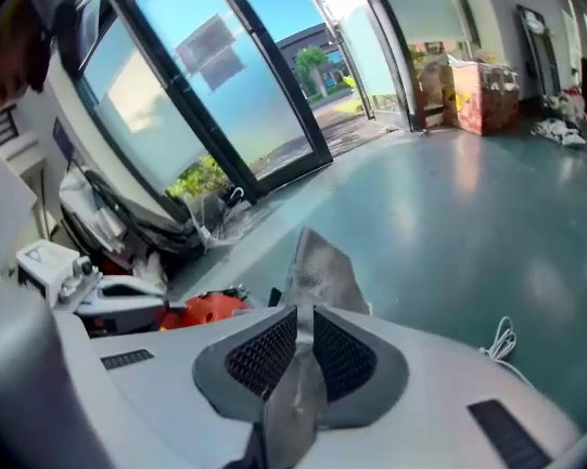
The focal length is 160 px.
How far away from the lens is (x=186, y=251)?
52.14 inches

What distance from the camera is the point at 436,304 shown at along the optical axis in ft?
1.206

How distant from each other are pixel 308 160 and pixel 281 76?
0.685m

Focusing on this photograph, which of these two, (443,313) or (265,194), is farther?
(265,194)

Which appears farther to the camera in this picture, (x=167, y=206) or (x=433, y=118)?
(x=167, y=206)

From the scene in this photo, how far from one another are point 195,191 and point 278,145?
1097mm

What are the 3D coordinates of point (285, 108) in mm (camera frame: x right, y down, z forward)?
(-68, -933, 1020)

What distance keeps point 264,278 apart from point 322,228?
1.307ft

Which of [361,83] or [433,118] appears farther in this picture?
[361,83]

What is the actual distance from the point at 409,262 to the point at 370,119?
180.0cm

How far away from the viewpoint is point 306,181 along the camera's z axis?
1.298m

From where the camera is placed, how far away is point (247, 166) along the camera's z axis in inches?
53.07

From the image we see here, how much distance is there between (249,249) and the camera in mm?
1055

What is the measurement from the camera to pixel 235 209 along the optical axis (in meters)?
1.578

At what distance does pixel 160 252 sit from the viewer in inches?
51.40

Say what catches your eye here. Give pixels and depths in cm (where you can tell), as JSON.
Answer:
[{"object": "vacuum", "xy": [206, 309], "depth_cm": 20.2}, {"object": "grey cloth", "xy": [319, 262]}]

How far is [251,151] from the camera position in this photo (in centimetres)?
125.8

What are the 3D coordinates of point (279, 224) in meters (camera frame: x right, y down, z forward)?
(-0.093, -0.063, 1.065)
